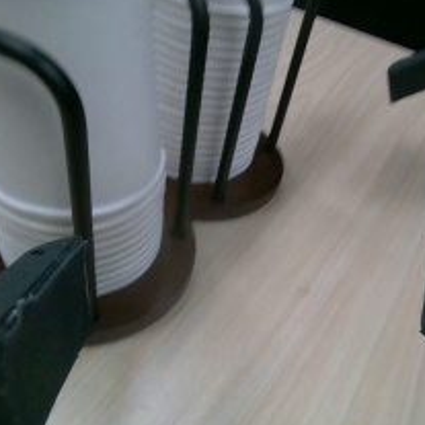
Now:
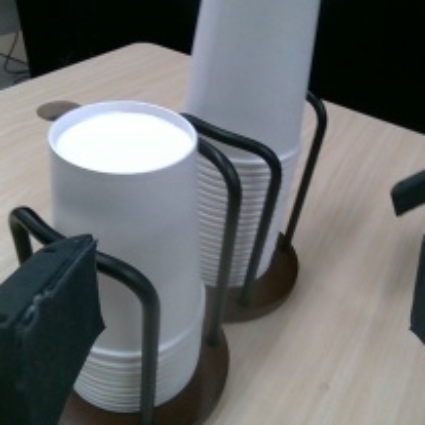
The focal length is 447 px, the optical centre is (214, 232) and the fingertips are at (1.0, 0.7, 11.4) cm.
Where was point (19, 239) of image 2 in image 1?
out of view
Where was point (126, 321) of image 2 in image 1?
[50, 157]
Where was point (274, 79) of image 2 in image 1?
out of view
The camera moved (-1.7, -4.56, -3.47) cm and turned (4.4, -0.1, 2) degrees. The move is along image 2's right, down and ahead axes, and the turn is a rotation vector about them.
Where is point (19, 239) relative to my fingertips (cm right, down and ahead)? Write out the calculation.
Match in image 1: out of view, so can't triangulate
Depth ≈ 17.1 cm
Right of the camera = (x - centre x) × depth / focal length = (19 - 214) × 17.1 / 447 = -7.5 cm
Down from the camera = (y - centre y) × depth / focal length = (239 - 232) × 17.1 / 447 = 0.3 cm
From the fingertips = (right, down, depth) - fingertips = (-7.5, 0.3, 17.1) - (1.0, 0.7, 11.4) = (-8.5, -0.4, 5.7) cm
Is that point where the fingertips would close? no
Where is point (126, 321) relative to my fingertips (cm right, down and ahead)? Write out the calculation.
Match in image 1: (50, 157)
Lens distortion: small
Without the rotation = (50, 157) rotated by (-4.4, 0.1, -2) degrees = (51, 198)
Disparity in y = 198 - 321 = -123 px
Pixels from centre = 198 - 232 = -34 px
Depth = (focal length × move down - pixels from centre × move ahead) / disparity = (447 × (-4.56) - (-34) × (-3.47)) / (-123) = (-2038.32 - 117.98) / (-123) = -2156.3 / (-123) = 17.5 cm
Right of the camera = (x - centre x) × depth / focal length = (126 - 214) × 17.5 / 447 = -3.4 cm
Down from the camera = (y - centre y) × depth / focal length = (321 - 232) × 17.5 / 447 = 3.5 cm
From the fingertips = (right, down, depth) - fingertips = (-3.4, 3.5, 17.5) - (1.0, 0.7, 11.4) = (-4.4, 2.8, 6.1) cm
Is that point where the fingertips would close? no
